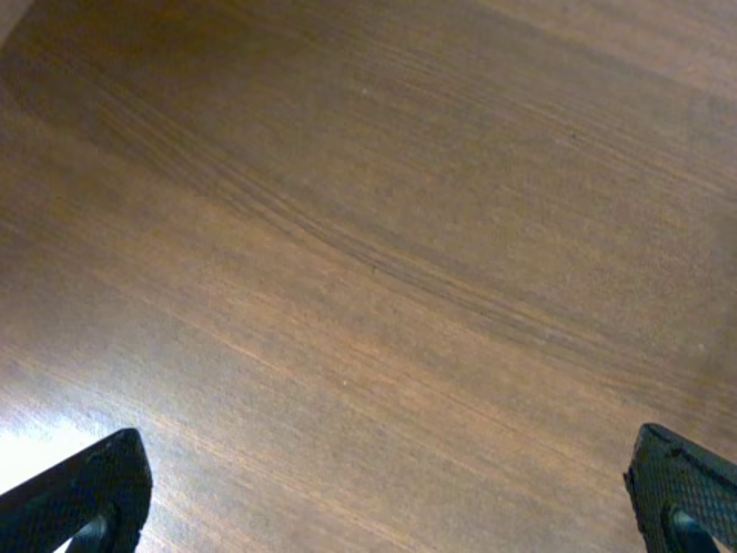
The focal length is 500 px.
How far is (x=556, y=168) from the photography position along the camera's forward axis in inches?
16.39

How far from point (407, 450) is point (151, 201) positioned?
0.302 meters

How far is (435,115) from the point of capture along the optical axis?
1.439ft

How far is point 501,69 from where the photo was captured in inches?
17.45

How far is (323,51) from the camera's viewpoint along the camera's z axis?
46.4cm

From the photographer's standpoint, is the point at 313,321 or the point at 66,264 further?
the point at 66,264

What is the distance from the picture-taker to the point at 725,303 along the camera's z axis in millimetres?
377

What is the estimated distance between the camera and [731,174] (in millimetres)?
400

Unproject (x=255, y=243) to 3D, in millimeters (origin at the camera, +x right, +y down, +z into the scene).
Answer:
(-95, -28, 426)

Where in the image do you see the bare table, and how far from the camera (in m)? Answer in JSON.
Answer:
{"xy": [361, 231], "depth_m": 0.420}

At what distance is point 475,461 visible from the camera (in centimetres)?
36.9

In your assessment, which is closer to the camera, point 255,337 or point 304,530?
point 304,530

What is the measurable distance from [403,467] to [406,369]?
0.073 metres

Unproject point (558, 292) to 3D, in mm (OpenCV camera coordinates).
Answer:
(152, 13, 392)

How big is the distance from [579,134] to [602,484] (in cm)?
28.4

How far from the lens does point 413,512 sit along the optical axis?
14.38 inches

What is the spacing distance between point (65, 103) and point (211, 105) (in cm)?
13.9
